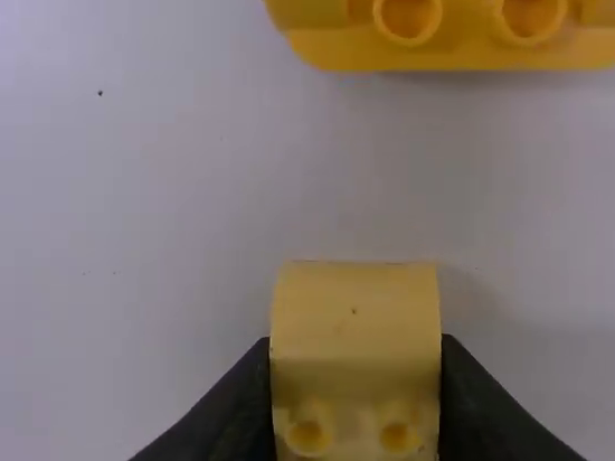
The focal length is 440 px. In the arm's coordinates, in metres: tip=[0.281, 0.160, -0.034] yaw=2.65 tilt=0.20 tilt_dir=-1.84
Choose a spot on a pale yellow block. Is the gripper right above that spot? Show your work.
Pale yellow block: at (356, 335)
Spot straight below the gripper: (359, 360)
Offset right in the image ~ 0.000 m
Offset up in the image ~ 0.013 m
Image right, in the arm's axes = (cos(yaw), sin(yaw)) = (cos(2.65), sin(2.65)) = (-0.882, 0.472)
Image up, in the arm's axes = (-sin(yaw), cos(yaw)) = (-0.472, -0.882)
Move = offset right * image right + offset up * image up = 0.000 * (-0.882, 0.472) + 0.013 * (-0.472, -0.882) = (-0.006, -0.011) m
New position = tip + move = (0.281, 0.160) + (-0.006, -0.011) = (0.275, 0.149) m
Distance to move = sqrt((-0.006)**2 + (-0.011)**2) = 0.013 m
Lined up (within 0.02 m)? 0.013 < 0.02, so yes
